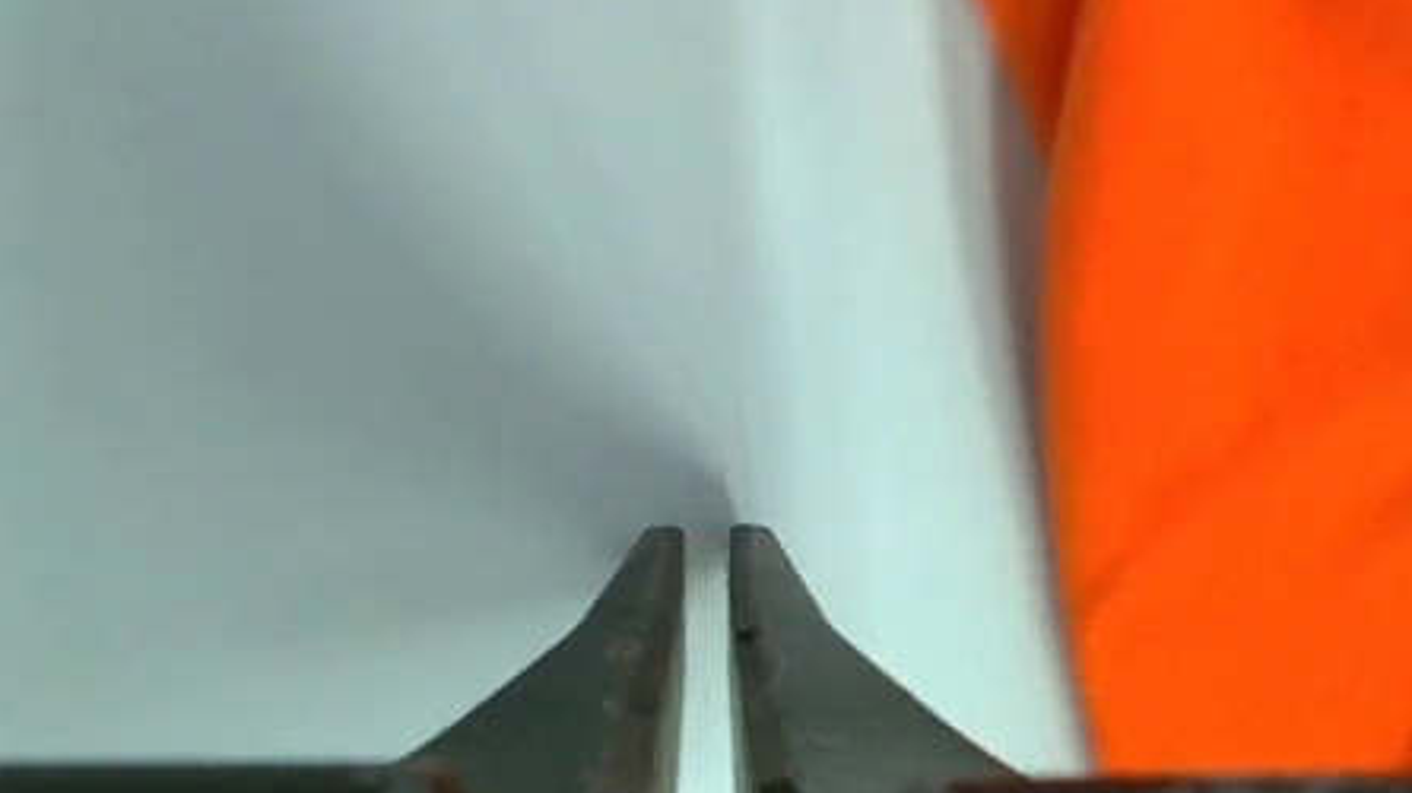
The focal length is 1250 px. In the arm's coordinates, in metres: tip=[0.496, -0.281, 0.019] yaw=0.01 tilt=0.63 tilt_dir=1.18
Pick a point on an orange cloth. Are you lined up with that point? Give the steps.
Orange cloth: at (1343, 207)
Where the gripper would land if lowered straight down: (689, 547)
Offset right in the picture ≈ 0.079 m
Offset up in the picture ≈ 0.039 m
Picture right, in the arm's axes = (cos(yaw), sin(yaw)) = (cos(0.01), sin(0.01)) = (1.000, 0.010)
Picture up, in the arm's axes = (-sin(yaw), cos(yaw)) = (-0.010, 1.000)
Move = offset right × picture right + offset up × picture up = 0.079 × (1.000, 0.010) + 0.039 × (-0.010, 1.000) = (0.079, 0.040) m
Target = tip + move = (0.496, -0.281) + (0.079, 0.040) = (0.575, -0.241) m
Distance to move = √(0.079² + 0.040²) = 0.089 m
Lined up (within 0.02 m)? 0.089 ≥ 0.02, so no
